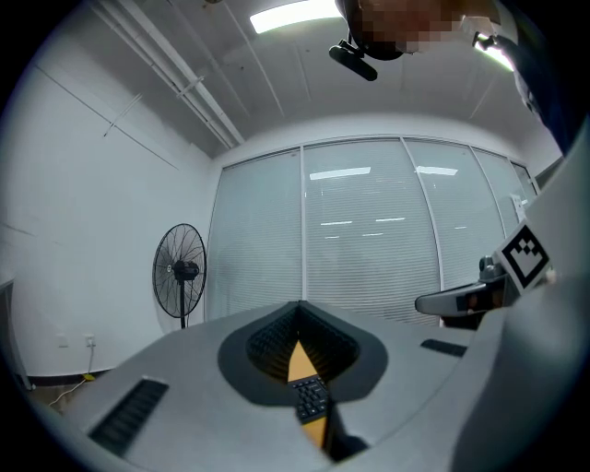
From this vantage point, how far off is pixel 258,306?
105.4 cm
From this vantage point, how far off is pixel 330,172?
117.1 cm
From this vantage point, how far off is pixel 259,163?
142.3 cm
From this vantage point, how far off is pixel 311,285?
99.9 cm
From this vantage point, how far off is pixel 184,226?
97.7 cm
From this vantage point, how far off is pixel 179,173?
117.7 cm
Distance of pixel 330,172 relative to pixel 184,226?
134.1 cm
